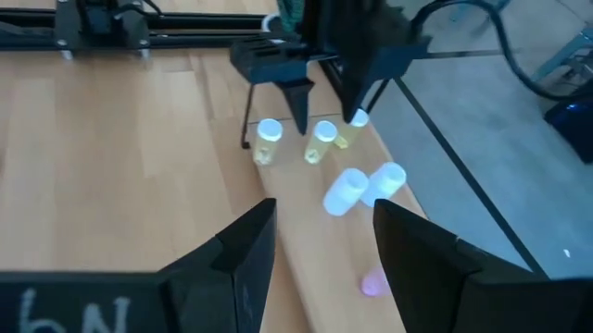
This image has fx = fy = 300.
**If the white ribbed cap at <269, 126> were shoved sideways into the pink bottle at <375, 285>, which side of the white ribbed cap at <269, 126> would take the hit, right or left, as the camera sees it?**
right

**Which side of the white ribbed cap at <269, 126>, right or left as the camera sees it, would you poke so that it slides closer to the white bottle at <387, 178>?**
left

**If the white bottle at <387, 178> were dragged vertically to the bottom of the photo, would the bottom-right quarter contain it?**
yes

